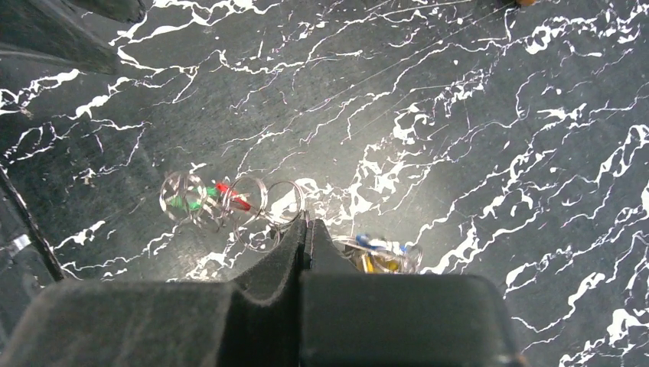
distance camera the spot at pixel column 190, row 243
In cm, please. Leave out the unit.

28.4

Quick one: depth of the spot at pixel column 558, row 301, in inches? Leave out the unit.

13.2

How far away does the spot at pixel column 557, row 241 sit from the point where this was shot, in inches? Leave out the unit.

13.5

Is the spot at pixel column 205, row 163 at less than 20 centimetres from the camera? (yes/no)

No

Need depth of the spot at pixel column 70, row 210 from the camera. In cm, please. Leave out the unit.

27.2

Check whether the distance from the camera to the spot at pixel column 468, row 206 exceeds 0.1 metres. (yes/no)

Yes

